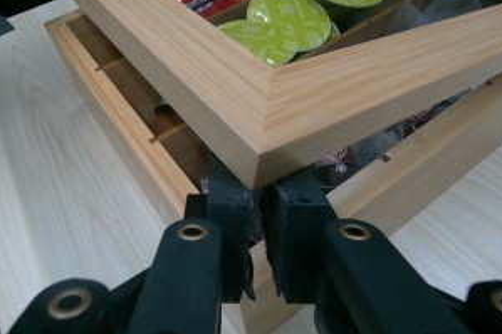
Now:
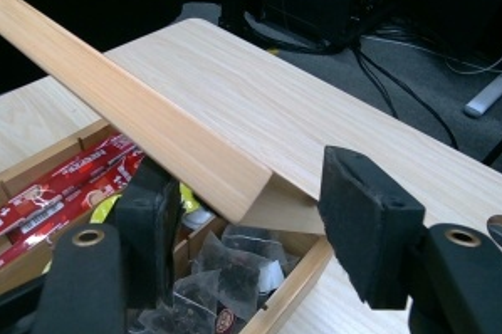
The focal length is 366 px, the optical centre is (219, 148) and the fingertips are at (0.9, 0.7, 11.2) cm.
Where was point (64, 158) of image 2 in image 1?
out of view
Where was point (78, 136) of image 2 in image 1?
out of view
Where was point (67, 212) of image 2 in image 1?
[220, 6]
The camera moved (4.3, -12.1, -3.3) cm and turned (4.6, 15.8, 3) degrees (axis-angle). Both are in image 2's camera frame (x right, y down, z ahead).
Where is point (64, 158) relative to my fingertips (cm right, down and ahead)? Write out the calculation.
Match in image 1: out of view, so can't triangulate
Estimated depth ≈ 31.3 cm
Right of the camera = (x − centre x) × depth ÷ focal length = (64 − 219) × 31.3 ÷ 366 = -13.3 cm
Down from the camera = (y − centre y) × depth ÷ focal length = (158 − 148) × 31.3 ÷ 366 = 0.9 cm
From the fingertips = (right, down, depth) − fingertips = (-13.3, 0.9, 31.3) − (0.9, 0.7, 11.2) = (-14.2, 0.2, 20.1) cm
Between the fingers? no
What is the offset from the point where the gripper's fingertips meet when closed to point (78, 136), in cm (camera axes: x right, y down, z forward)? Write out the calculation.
Match in image 1: out of view, so can't triangulate
Estimated depth ≈ 32.2 cm
Right of the camera = (x − centre x) × depth ÷ focal length = (78 − 219) × 32.2 ÷ 366 = -12.4 cm
Down from the camera = (y − centre y) × depth ÷ focal length = (136 − 148) × 32.2 ÷ 366 = -1.1 cm
From the fingertips = (right, down, depth) − fingertips = (-12.4, -1.1, 32.2) − (0.9, 0.7, 11.2) = (-13.3, -1.8, 21.0) cm
Between the fingers? no
